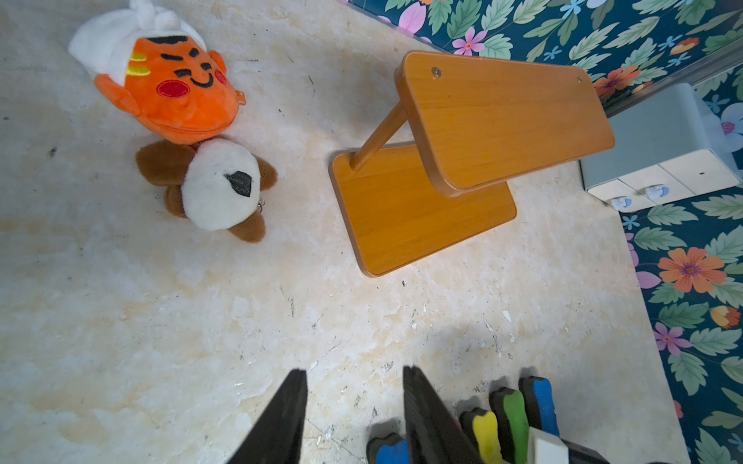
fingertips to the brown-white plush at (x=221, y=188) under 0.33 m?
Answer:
Yes.
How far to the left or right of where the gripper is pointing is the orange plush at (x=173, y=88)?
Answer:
Close to 13.4 cm to the left.
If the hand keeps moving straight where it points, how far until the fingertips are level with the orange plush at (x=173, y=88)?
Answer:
14.9 cm from the fingertips.
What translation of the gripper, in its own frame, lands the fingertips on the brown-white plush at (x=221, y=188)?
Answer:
The gripper should go 11.0 cm to the left, 2.5 cm up and 13.8 cm forward.
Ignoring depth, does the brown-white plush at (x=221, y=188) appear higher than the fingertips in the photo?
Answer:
Yes.
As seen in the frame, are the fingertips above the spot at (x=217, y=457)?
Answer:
Yes.
